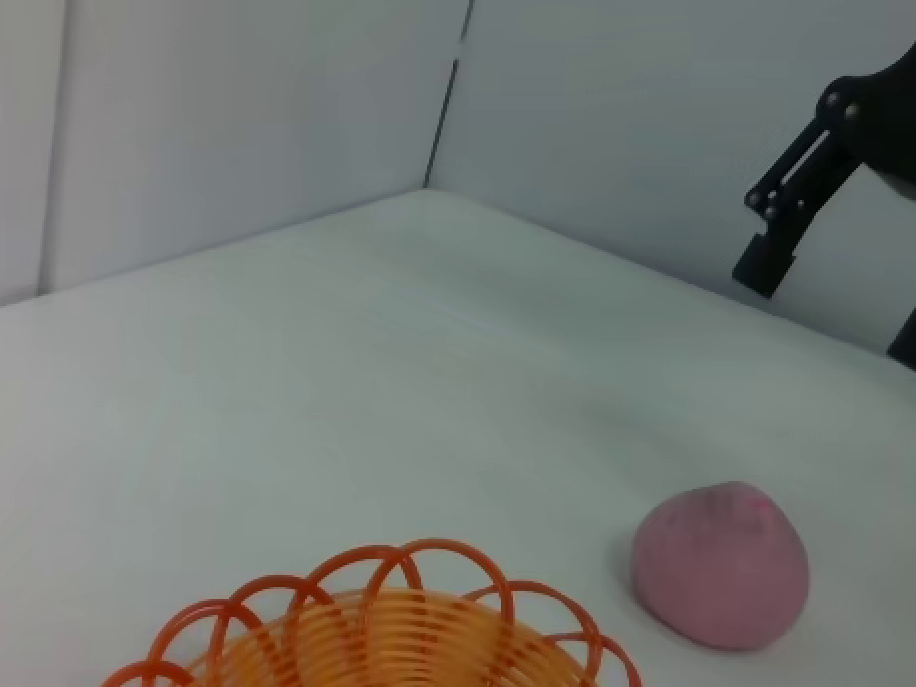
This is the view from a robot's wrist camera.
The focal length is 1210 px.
The true width of the peach is 6 cm.
Of the peach and the white counter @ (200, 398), the more remote from the camera is the white counter.
